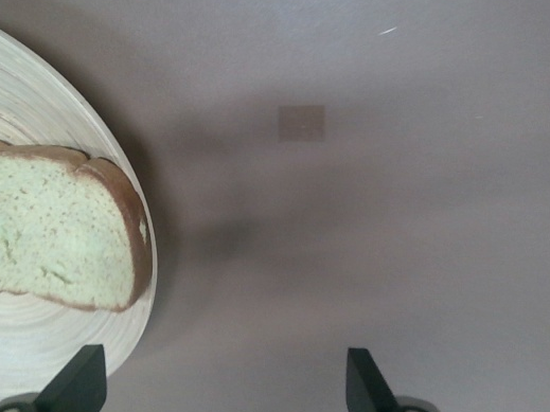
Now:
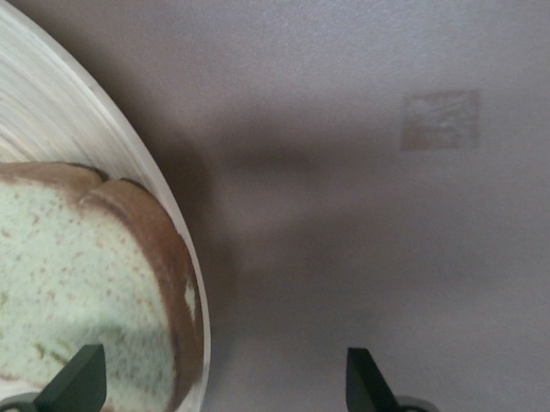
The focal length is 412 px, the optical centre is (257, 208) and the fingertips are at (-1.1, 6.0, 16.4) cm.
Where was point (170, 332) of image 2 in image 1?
[130, 249]
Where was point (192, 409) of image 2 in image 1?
[146, 305]
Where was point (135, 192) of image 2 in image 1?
[109, 165]
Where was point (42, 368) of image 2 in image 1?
[45, 282]
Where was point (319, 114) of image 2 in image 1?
[227, 117]
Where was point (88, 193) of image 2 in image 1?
[80, 166]
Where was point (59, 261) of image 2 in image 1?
[60, 208]
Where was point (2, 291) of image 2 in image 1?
[18, 230]
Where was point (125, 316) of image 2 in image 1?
[103, 241]
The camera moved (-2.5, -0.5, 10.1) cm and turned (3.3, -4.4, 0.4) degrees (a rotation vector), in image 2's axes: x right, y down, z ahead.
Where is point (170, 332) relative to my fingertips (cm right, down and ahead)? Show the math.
Match in image 1: (130, 249)
Lens distortion: small
Corrected for the turn = (130, 249) rotated by (-3.3, 4.4, -0.4) degrees = (163, 273)
Shift in y = 273 - 332 = -59 px
Pixels from centre = 273 - 208 = 65 px
Depth = (focal length * move down - pixels from centre * move ahead) / shift = (412 * (-0.5) - 65 * 10.1) / (-59) = (-206 - 656.5) / (-59) = -862.5 / (-59) = 14.6 cm
Right of the camera = (x - centre x) * depth / focal length = (170 - 257) * 14.6 / 412 = -3.1 cm
Down from the camera = (y - centre y) * depth / focal length = (332 - 208) * 14.6 / 412 = 4.4 cm
From the fingertips = (right, down, depth) - fingertips = (-3.1, 4.4, 14.6) - (-1.1, 6.0, 16.4) = (-2.0, -1.6, -1.8) cm
Between the fingers? maybe
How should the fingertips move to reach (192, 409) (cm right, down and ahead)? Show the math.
Match in image 1: (146, 305)
Lens distortion: small
Corrected for the turn = (146, 305) rotated by (-3.3, 4.4, -0.4) degrees = (179, 329)
Shift in y = 329 - 409 = -80 px
Pixels from centre = 329 - 208 = 121 px
Depth = (focal length * move down - pixels from centre * move ahead) / shift = (412 * (-0.5) - 121 * 10.1) / (-80) = (-206 - 1222.1) / (-80) = -1428.1 / (-80) = 17.9 cm
Right of the camera = (x - centre x) * depth / focal length = (192 - 257) * 17.9 / 412 = -2.8 cm
Down from the camera = (y - centre y) * depth / focal length = (409 - 208) * 17.9 / 412 = 8.7 cm
From the fingertips = (right, down, depth) - fingertips = (-2.8, 8.7, 17.9) - (-1.1, 6.0, 16.4) = (-1.7, 2.7, 1.5) cm
Between the fingers? no
